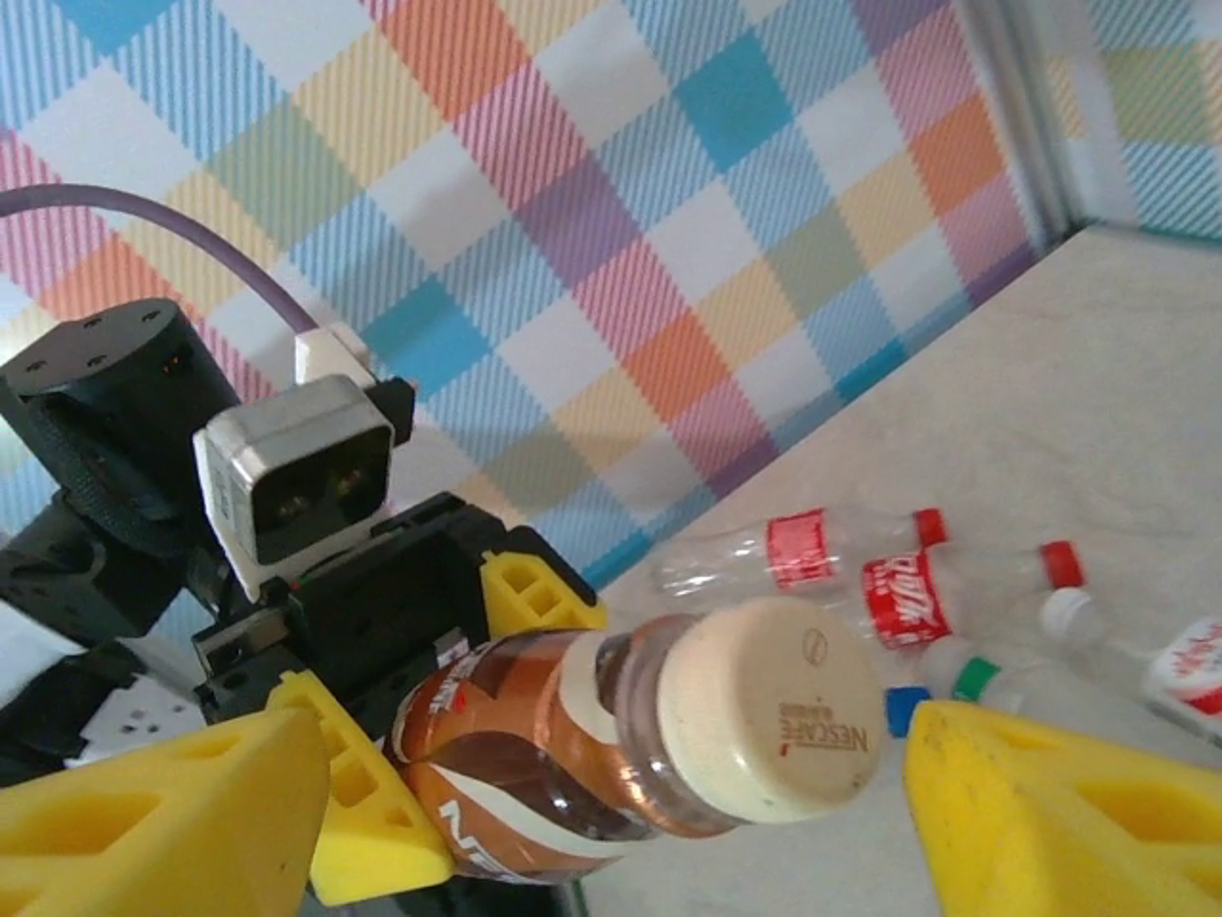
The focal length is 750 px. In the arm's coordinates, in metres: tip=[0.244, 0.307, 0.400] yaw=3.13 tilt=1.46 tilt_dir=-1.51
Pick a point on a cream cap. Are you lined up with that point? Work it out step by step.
Cream cap: pixel (774, 713)
Spot straight below the gripper: below the image
Error right in the image ≈ 0.016 m
Error up in the image ≈ 0.009 m
Image right, in the arm's axes = (cos(yaw), sin(yaw)) = (cos(3.13), sin(3.13)) = (-1.000, 0.012)
Image up, in the arm's axes = (-sin(yaw), cos(yaw)) = (-0.012, -1.000)
Move = error right × image right + error up × image up = 0.016 × (-1.000, 0.012) + 0.009 × (-0.012, -1.000) = (-0.016, -0.009) m
New position = tip + move = (0.244, 0.307) + (-0.016, -0.009) = (0.228, 0.298) m
Length of the move = √((-0.016)² + (-0.009)²) = 0.018 m
Lined up (within 0.02 m)? 0.018 < 0.02, so yes
